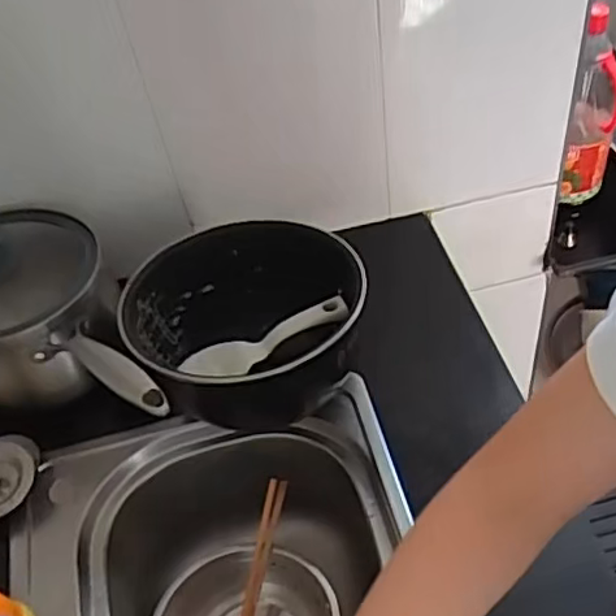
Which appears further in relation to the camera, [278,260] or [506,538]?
[278,260]

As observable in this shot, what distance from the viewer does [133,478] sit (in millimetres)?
735

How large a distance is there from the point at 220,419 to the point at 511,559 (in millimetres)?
407

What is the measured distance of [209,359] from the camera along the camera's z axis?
0.788 metres

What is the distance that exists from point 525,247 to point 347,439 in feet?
1.579

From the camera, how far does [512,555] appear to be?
1.209 ft

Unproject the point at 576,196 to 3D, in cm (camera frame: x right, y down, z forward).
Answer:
(41.2, -16.9, 110.3)

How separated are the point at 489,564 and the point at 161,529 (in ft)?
1.867

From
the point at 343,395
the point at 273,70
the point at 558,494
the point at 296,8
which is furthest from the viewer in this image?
the point at 273,70

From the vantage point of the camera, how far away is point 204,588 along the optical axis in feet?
2.535

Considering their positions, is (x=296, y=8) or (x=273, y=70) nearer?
(x=296, y=8)

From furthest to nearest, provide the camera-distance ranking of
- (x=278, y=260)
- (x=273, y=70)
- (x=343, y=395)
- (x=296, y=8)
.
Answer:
(x=273, y=70) → (x=296, y=8) → (x=278, y=260) → (x=343, y=395)

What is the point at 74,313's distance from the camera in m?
0.773

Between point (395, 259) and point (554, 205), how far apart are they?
0.802 ft

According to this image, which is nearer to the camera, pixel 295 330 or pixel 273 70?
pixel 295 330

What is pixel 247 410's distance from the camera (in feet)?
2.373

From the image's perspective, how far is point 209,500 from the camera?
2.843ft

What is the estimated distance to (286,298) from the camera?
0.865 m

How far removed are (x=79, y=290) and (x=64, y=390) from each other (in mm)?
104

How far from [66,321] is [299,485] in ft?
1.052

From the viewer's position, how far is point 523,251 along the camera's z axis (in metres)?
1.078

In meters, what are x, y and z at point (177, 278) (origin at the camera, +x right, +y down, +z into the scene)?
(-0.138, -0.027, 0.823)

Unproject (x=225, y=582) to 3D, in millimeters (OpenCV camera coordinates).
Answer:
(-92, 304, 784)
